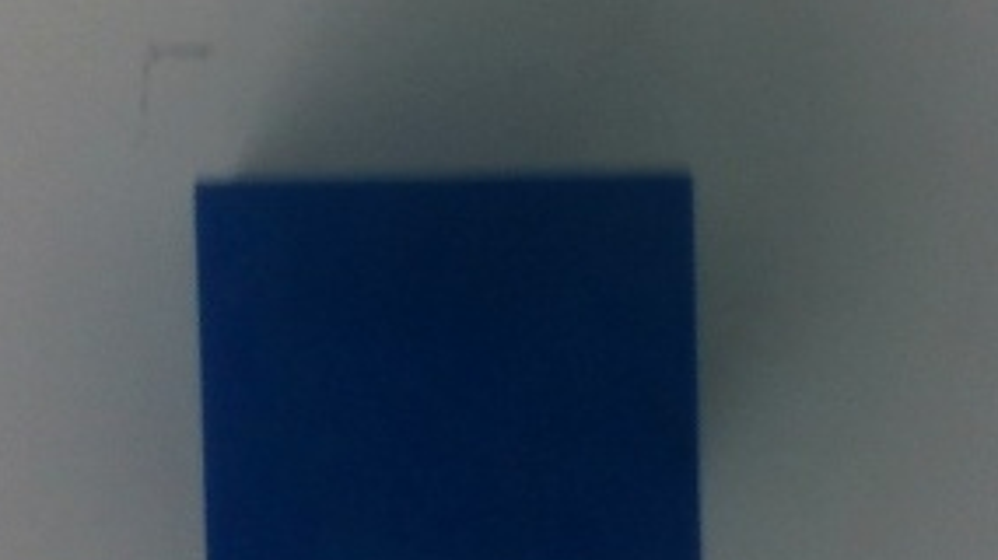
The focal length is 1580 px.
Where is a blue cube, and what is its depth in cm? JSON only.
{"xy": [449, 316], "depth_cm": 18.3}
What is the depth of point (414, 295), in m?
0.183
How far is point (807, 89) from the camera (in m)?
0.209
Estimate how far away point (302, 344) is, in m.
0.182
